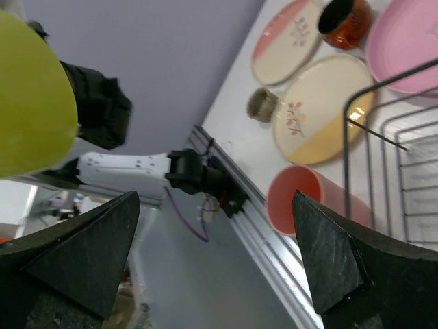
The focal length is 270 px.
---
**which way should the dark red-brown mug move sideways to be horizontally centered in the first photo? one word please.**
left

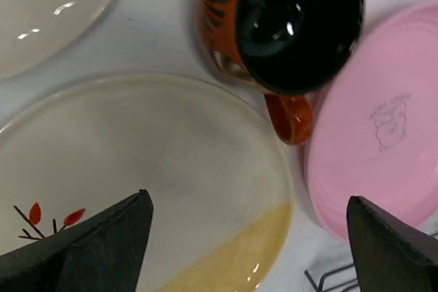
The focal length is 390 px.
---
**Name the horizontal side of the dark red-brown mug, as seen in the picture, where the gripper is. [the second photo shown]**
left

